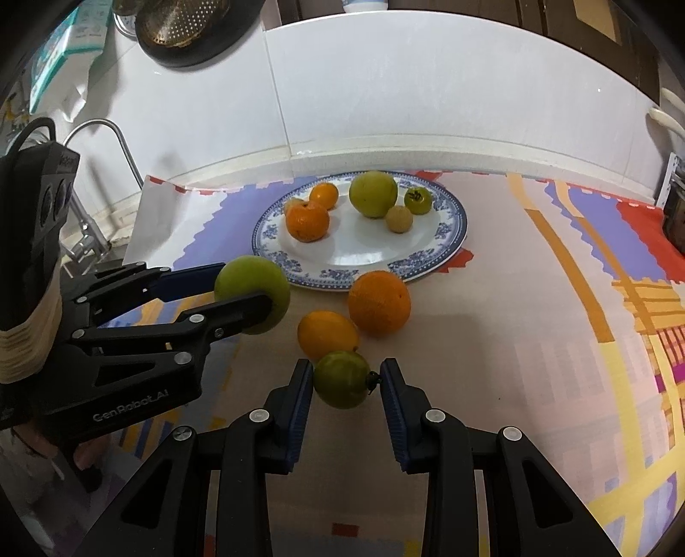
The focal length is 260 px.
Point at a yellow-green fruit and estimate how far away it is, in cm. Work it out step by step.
Pixel: (374, 188)
Edges: (349, 188), (396, 199)
Apparent size = √((396 − 349)² + (199 − 188)²) = 48 px
Physical size ≈ 4.8 cm
Distance = focal length × physical size ÷ apparent size = 260 × 4.8 ÷ 48 = 26.0 cm
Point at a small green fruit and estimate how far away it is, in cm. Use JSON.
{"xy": [417, 198], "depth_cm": 24.7}
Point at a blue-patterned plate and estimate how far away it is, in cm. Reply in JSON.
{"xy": [358, 244], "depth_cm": 23.8}
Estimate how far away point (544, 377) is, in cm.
12.9
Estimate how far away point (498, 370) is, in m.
0.141
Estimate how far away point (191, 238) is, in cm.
31.2
